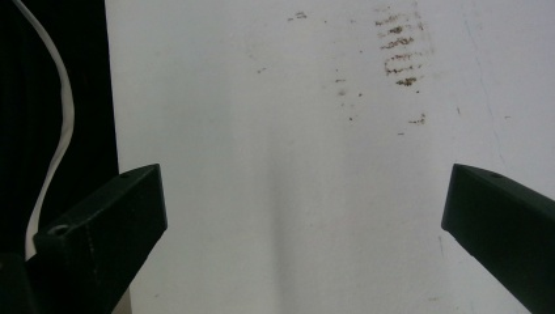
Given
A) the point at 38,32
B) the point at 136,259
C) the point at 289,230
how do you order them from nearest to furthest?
1. the point at 136,259
2. the point at 289,230
3. the point at 38,32

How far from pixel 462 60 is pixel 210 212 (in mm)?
237

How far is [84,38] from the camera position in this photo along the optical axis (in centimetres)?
35.2

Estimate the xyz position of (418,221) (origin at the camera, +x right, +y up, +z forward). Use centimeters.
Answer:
(10.8, -5.0, 21.6)

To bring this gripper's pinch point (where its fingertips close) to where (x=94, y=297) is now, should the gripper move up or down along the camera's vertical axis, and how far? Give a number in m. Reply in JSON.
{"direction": "down", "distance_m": 0.024}

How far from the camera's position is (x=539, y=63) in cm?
23.1

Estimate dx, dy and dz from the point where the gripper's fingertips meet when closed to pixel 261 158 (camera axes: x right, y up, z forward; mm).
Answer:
(-21, 5, 110)

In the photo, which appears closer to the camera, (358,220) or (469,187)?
(469,187)

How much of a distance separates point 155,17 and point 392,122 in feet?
0.700

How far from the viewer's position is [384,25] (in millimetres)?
235

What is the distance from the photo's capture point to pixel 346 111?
0.226 metres

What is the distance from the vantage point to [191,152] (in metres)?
0.223

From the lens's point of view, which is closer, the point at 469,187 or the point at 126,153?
the point at 469,187

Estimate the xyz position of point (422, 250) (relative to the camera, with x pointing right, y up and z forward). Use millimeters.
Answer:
(109, -71, 213)

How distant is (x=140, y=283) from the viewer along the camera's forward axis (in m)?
0.211

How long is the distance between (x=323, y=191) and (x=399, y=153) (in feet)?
0.220

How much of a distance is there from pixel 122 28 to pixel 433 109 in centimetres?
26.4

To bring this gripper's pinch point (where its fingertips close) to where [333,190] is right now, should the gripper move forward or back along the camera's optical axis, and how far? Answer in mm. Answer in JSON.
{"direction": "forward", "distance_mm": 107}

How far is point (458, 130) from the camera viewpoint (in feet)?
0.737

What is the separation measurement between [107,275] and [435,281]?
0.224 m

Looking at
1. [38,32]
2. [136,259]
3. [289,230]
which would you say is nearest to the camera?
[136,259]

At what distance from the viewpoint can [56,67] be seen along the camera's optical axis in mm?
331

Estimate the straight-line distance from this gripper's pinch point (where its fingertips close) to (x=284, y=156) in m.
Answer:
0.110

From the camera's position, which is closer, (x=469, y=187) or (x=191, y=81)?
(x=469, y=187)

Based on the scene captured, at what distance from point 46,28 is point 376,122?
0.391 m

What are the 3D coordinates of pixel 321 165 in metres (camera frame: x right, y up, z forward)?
(0.034, -0.007, 0.221)

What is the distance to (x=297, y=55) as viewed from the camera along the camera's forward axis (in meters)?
0.232
